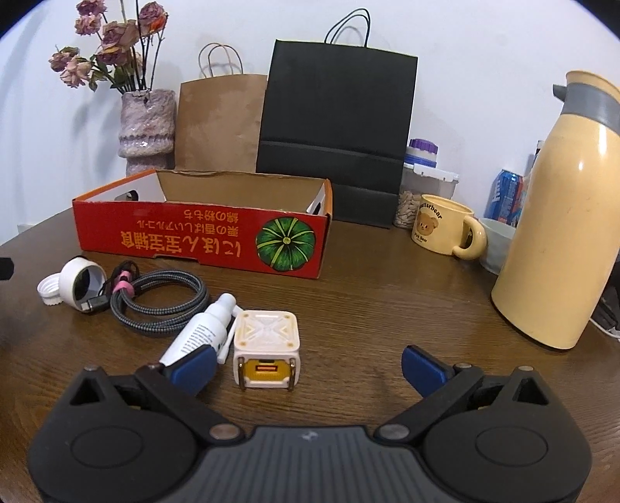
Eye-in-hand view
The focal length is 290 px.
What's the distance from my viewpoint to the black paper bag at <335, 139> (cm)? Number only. 45.5
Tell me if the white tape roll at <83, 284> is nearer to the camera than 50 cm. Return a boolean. True
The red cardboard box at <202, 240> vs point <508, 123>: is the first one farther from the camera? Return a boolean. False
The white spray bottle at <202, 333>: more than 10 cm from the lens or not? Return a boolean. True
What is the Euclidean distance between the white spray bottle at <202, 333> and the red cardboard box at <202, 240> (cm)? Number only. 14.6
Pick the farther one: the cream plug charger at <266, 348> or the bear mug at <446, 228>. bear mug
